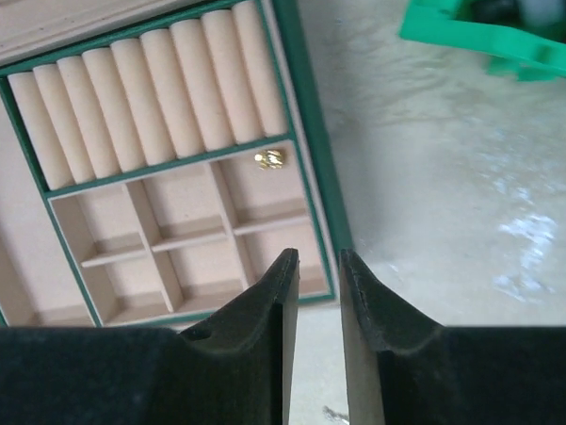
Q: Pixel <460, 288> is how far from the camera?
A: Roughly 10.2 inches
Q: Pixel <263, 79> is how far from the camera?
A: Roughly 7.7 inches
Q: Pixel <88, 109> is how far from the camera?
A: Roughly 8.7 inches
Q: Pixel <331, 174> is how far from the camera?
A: Roughly 9.9 inches
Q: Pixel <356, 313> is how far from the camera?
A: Roughly 3.7 inches
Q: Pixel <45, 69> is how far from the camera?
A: Roughly 8.7 inches
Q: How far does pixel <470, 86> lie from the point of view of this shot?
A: Roughly 8.8 inches
